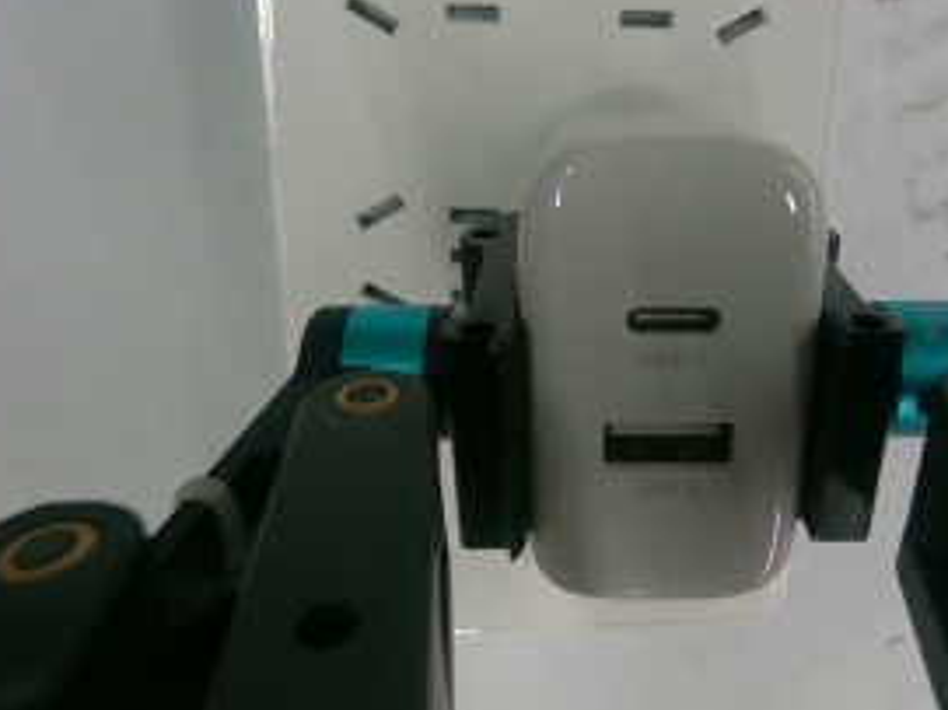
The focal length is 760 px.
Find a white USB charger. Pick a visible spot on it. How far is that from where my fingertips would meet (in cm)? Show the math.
Where the fingertips would meet: pixel (639, 361), depth ~ 11.2 cm
White USB charger: pixel (662, 372), depth ~ 8.3 cm
Forward = object depth - fingertip depth = 8.3 - 11.2 = -2.9 cm
Right of the fingertips ~ 0.0 cm
Down from the fingertips ~ -0.1 cm
Distance = sqrt(forward**2 + right**2 + down**2) = sqrt((-2.9)**2 + 0.0**2 + (-0.1)**2) = 2.9 cm
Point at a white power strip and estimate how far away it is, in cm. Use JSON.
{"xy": [540, 57], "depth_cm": 11.1}
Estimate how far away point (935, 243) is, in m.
0.154
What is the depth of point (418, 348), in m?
0.079
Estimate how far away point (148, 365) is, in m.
0.149
